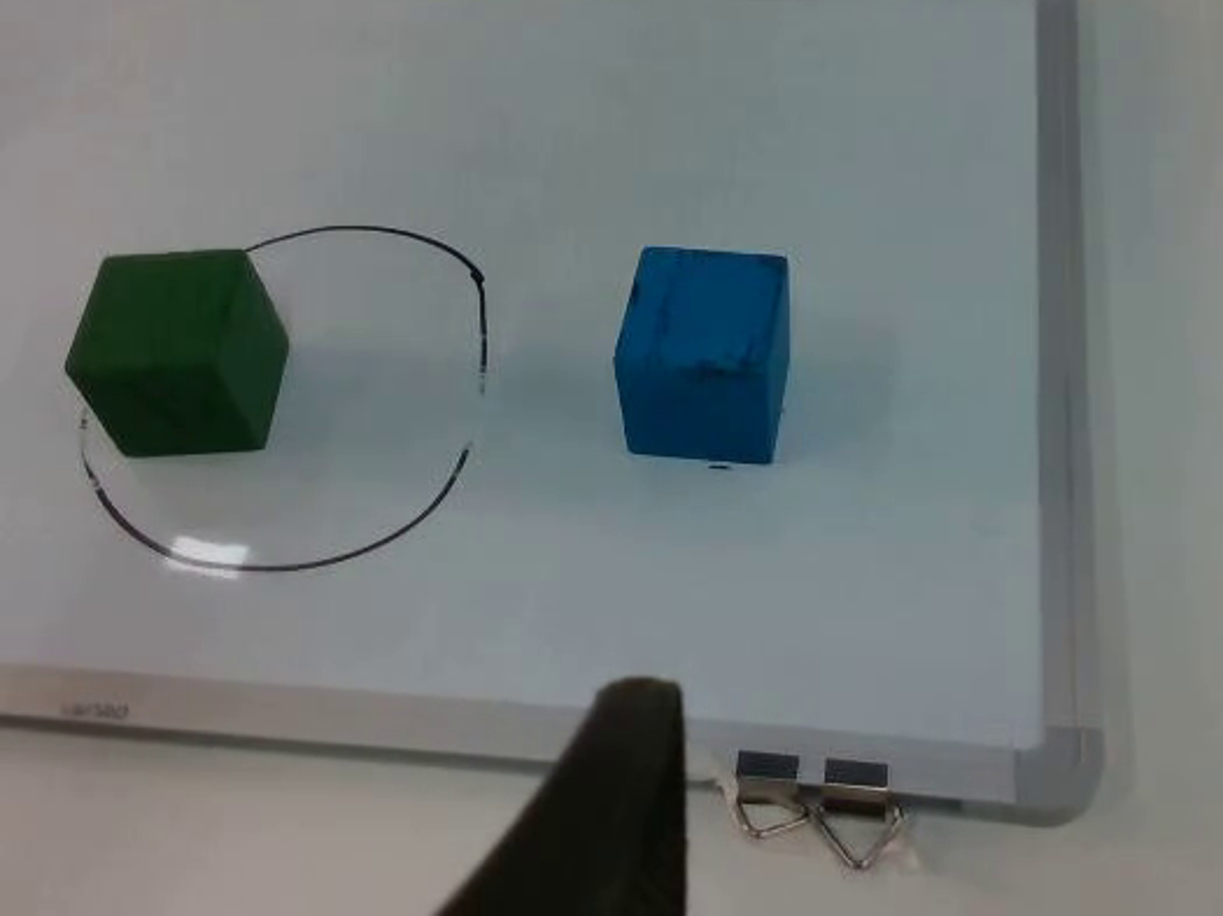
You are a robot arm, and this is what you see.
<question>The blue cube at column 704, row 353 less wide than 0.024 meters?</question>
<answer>no</answer>
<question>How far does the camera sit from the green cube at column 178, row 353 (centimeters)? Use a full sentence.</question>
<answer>The green cube at column 178, row 353 is at a depth of 44.4 centimeters.</answer>
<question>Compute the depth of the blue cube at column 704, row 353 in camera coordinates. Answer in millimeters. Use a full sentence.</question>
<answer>From the lens, the blue cube at column 704, row 353 is about 429 millimeters away.</answer>
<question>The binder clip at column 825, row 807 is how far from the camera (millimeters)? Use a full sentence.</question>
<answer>The z-distance from the camera to the binder clip at column 825, row 807 is 392 millimeters.</answer>
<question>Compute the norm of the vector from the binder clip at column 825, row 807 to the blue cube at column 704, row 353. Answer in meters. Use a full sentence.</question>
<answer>The Euclidean distance from the binder clip at column 825, row 807 to the blue cube at column 704, row 353 measures 0.136 meters.</answer>
